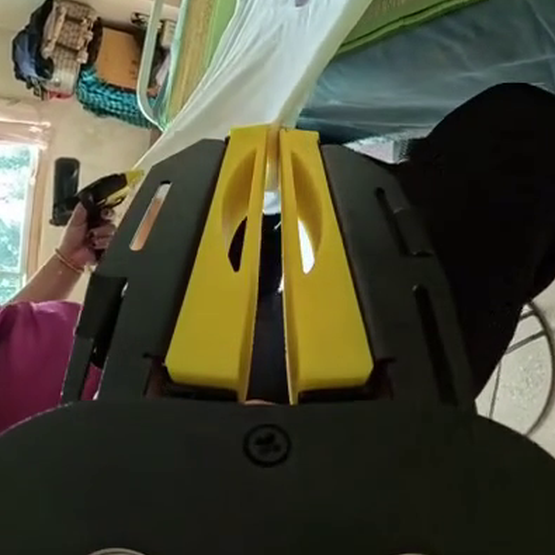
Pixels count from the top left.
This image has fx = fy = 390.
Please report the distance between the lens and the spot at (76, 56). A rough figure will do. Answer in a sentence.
The spot at (76, 56) is at a depth of 1.9 m.

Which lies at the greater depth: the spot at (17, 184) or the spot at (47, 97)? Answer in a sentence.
Depth comparison of the spot at (17, 184) and the spot at (47, 97): the farther is the spot at (17, 184).

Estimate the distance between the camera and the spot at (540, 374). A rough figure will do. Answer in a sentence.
The spot at (540, 374) has a depth from the camera of 0.8 m.

